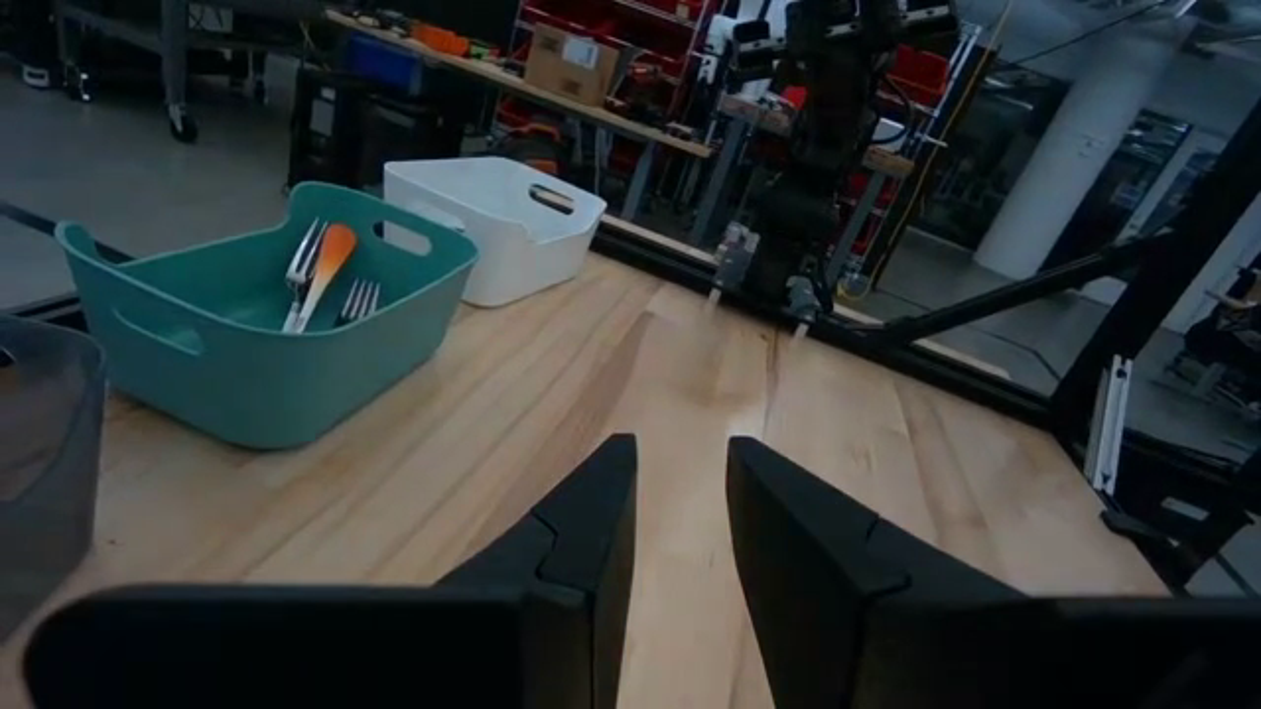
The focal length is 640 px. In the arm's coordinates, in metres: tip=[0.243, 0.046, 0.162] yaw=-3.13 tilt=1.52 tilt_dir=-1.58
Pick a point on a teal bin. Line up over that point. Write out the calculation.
Teal bin: at (186, 308)
Spot straight below the gripper: below the image
Offset right in the image: about -0.185 m
Offset up in the image: about 0.164 m
Image right, in the arm's axes = (cos(yaw), sin(yaw)) = (cos(-3.13), sin(-3.13)) = (-1.000, -0.012)
Image up, in the arm's axes = (-sin(yaw), cos(yaw)) = (0.012, -1.000)
Move = offset right * image right + offset up * image up = -0.185 * (-1.000, -0.012) + 0.164 * (0.012, -1.000) = (0.187, -0.162) m
Goal = tip + move = (0.243, 0.046) + (0.187, -0.162) = (0.430, -0.116) m
Distance to move = sqrt(0.187^2 + (-0.162)^2) = 0.247 m
Lined up before moving (within 0.02 m)? 0.247 >= 0.02, so no
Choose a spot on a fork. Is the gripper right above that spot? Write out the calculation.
Fork: at (365, 288)
Spot straight below the gripper: below the image
Offset right in the image: about -0.176 m
Offset up in the image: about 0.357 m
Image right, in the arm's axes = (cos(yaw), sin(yaw)) = (cos(-3.13), sin(-3.13)) = (-1.000, -0.012)
Image up, in the arm's axes = (-sin(yaw), cos(yaw)) = (0.012, -1.000)
Move = offset right * image right + offset up * image up = -0.176 * (-1.000, -0.012) + 0.357 * (0.012, -1.000) = (0.180, -0.355) m
Goal = tip + move = (0.243, 0.046) + (0.180, -0.355) = (0.423, -0.309) m
Distance to move = sqrt(0.180^2 + (-0.355)^2) = 0.398 m
Lined up (within 0.02 m)? 0.398 >= 0.02, so no
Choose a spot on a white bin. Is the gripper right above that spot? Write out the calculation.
White bin: at (497, 223)
Spot straight below the gripper: below the image
Offset right in the image: about -0.101 m
Offset up in the image: about 0.407 m
Image right, in the arm's axes = (cos(yaw), sin(yaw)) = (cos(-3.13), sin(-3.13)) = (-1.000, -0.012)
Image up, in the arm's axes = (-sin(yaw), cos(yaw)) = (0.012, -1.000)
Move = offset right * image right + offset up * image up = -0.101 * (-1.000, -0.012) + 0.407 * (0.012, -1.000) = (0.106, -0.406) m
Goal = tip + move = (0.243, 0.046) + (0.106, -0.406) = (0.349, -0.360) m
Distance to move = sqrt(0.106^2 + (-0.406)^2) = 0.420 m
Lined up (within 0.02 m)? 0.420 >= 0.02, so no
